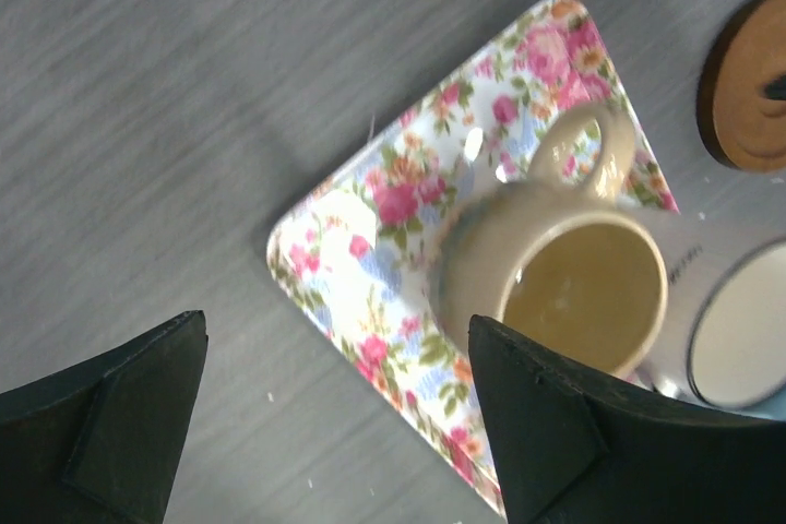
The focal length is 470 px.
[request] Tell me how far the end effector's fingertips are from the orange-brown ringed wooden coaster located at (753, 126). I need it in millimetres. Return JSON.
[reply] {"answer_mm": 317}
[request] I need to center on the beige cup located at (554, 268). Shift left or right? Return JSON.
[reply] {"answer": "right"}
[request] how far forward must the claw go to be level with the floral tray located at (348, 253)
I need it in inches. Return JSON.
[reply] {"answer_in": 3.6}
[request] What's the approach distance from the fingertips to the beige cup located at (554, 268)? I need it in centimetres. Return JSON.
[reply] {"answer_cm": 7.3}
